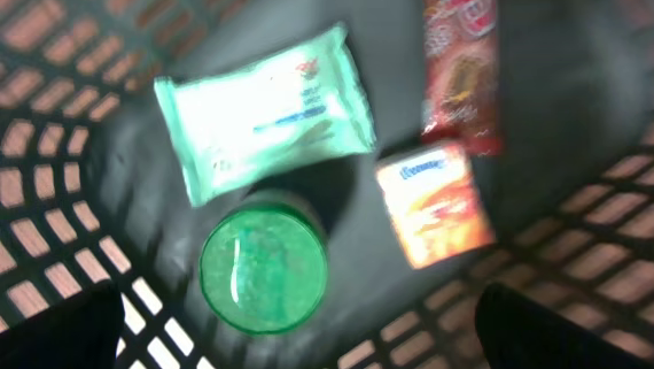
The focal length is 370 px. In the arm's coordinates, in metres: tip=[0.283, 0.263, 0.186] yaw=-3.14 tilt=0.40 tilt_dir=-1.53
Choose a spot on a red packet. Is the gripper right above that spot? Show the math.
Red packet: at (460, 47)
Spot straight below the gripper: (298, 230)
Offset right in the picture ≈ 0.102 m
Offset up in the picture ≈ 0.105 m
Picture right, in the arm's axes = (cos(yaw), sin(yaw)) = (cos(-3.14), sin(-3.14)) = (-1.000, -0.002)
Picture up, in the arm's axes = (-sin(yaw), cos(yaw)) = (0.002, -1.000)
Move = offset right · picture right + offset up · picture up = 0.102 · (-1.000, -0.002) + 0.105 · (0.002, -1.000) = (-0.102, -0.105) m
Goal = tip + move = (0.283, 0.263) + (-0.102, -0.105) = (0.181, 0.158) m
Distance to move = √((-0.102)² + (-0.105)²) = 0.146 m
Lined up (within 0.02 m)? 0.146 ≥ 0.02, so no
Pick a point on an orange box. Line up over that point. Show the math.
Orange box: at (435, 206)
Spot straight below the gripper: (298, 230)
Offset right in the picture ≈ 0.085 m
Offset up in the picture ≈ 0.003 m
Picture right, in the arm's axes = (cos(yaw), sin(yaw)) = (cos(-3.14), sin(-3.14)) = (-1.000, -0.002)
Picture up, in the arm's axes = (-sin(yaw), cos(yaw)) = (0.002, -1.000)
Move = offset right · picture right + offset up · picture up = 0.085 · (-1.000, -0.002) + 0.003 · (0.002, -1.000) = (-0.085, -0.003) m
Goal = tip + move = (0.283, 0.263) + (-0.085, -0.003) = (0.198, 0.260) m
Distance to move = √((-0.085)² + (-0.003)²) = 0.085 m
Already lined up (within 0.02 m)? 0.085 ≥ 0.02, so no
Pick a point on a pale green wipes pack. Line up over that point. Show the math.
Pale green wipes pack: at (265, 112)
Spot straight below the gripper: (298, 230)
Offset right in the picture ≈ -0.023 m
Offset up in the picture ≈ 0.061 m
Picture right, in the arm's axes = (cos(yaw), sin(yaw)) = (cos(-3.14), sin(-3.14)) = (-1.000, -0.002)
Picture up, in the arm's axes = (-sin(yaw), cos(yaw)) = (0.002, -1.000)
Move = offset right · picture right + offset up · picture up = -0.023 · (-1.000, -0.002) + 0.061 · (0.002, -1.000) = (0.023, -0.061) m
Goal = tip + move = (0.283, 0.263) + (0.023, -0.061) = (0.306, 0.202) m
Distance to move = √(0.023² + (-0.061)²) = 0.065 m
Already lined up (within 0.02 m)? 0.065 ≥ 0.02, so no
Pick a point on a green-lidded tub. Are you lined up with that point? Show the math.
Green-lidded tub: at (263, 273)
Spot straight below the gripper: (298, 230)
Offset right in the picture ≈ -0.017 m
Offset up in the picture ≈ -0.021 m
Picture right, in the arm's axes = (cos(yaw), sin(yaw)) = (cos(-3.14), sin(-3.14)) = (-1.000, -0.002)
Picture up, in the arm's axes = (-sin(yaw), cos(yaw)) = (0.002, -1.000)
Move = offset right · picture right + offset up · picture up = -0.017 · (-1.000, -0.002) + (-0.021) · (0.002, -1.000) = (0.017, 0.021) m
Goal = tip + move = (0.283, 0.263) + (0.017, 0.021) = (0.300, 0.284) m
Distance to move = √(0.017² + 0.021²) = 0.027 m
Lined up (within 0.02 m)? 0.027 ≥ 0.02, so no
